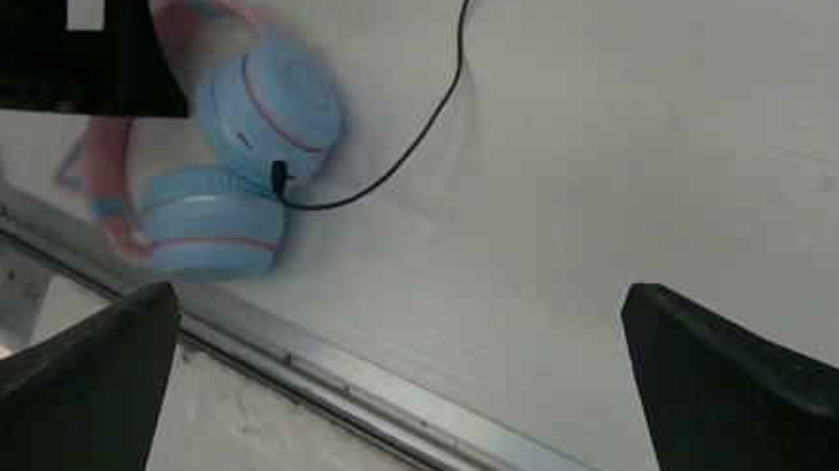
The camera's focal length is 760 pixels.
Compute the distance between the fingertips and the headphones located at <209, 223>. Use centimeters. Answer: 27.5 cm
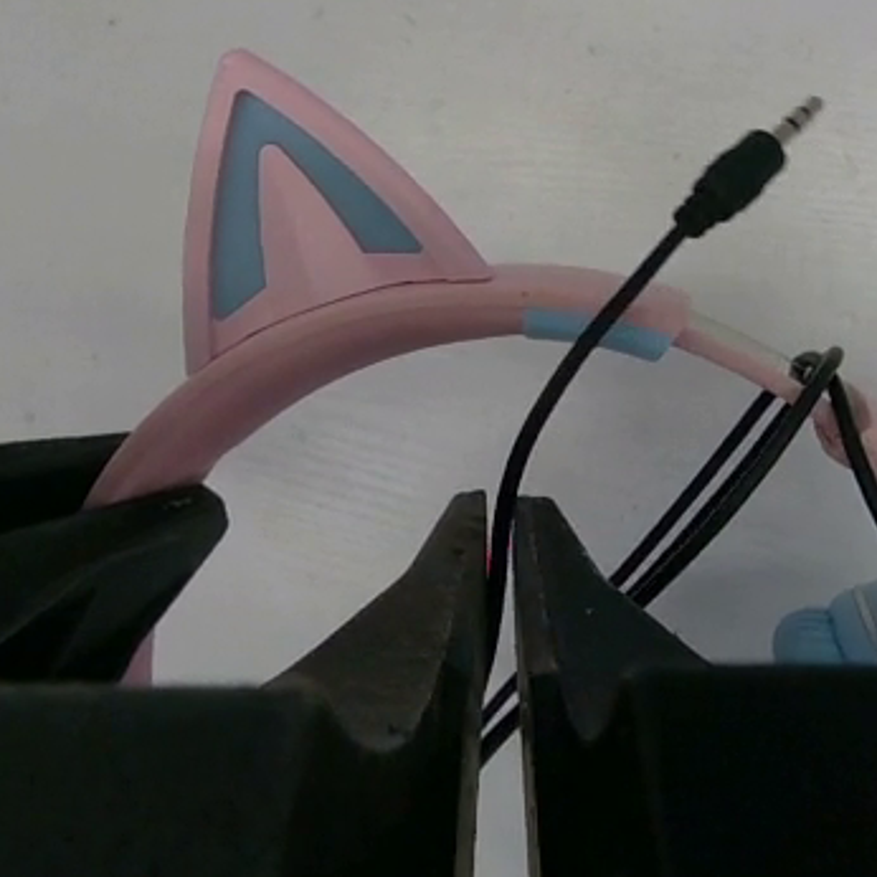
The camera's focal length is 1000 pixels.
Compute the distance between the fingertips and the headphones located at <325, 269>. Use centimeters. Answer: 4.4 cm
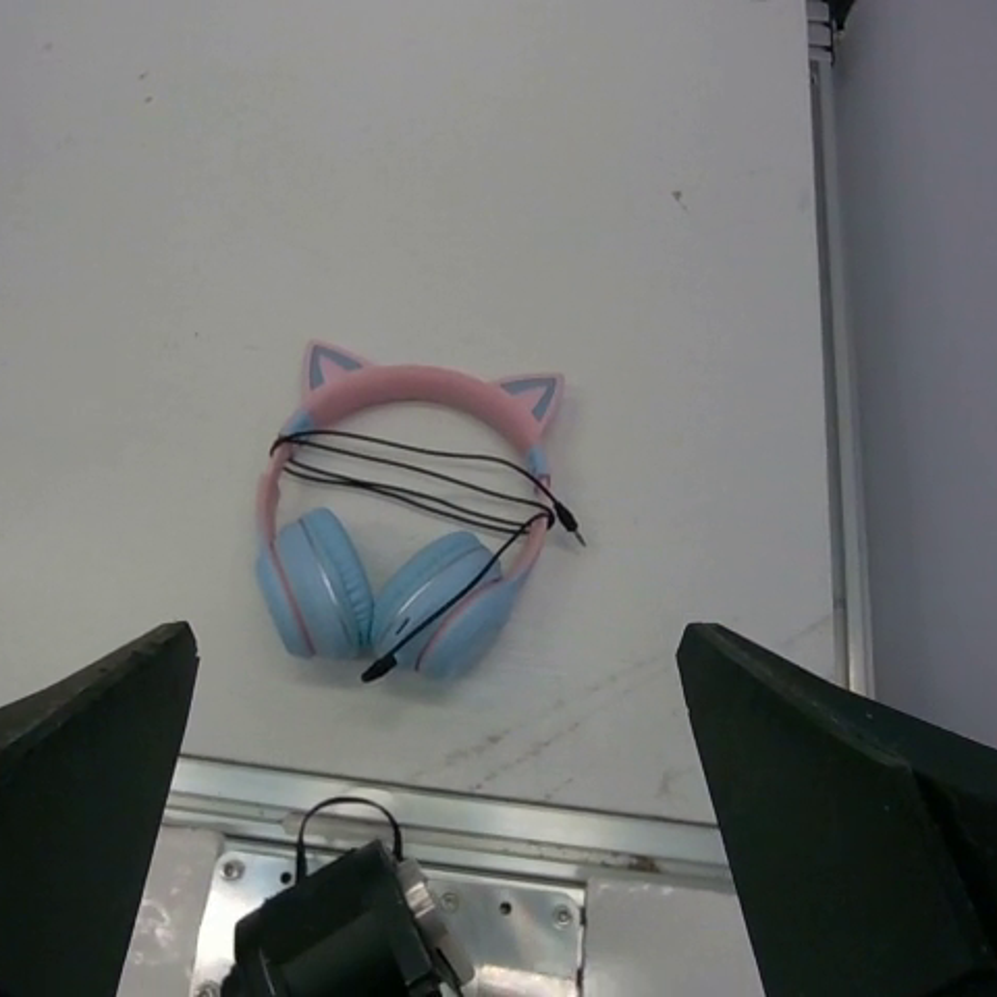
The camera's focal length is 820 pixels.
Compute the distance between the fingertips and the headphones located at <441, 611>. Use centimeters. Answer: 27.5 cm
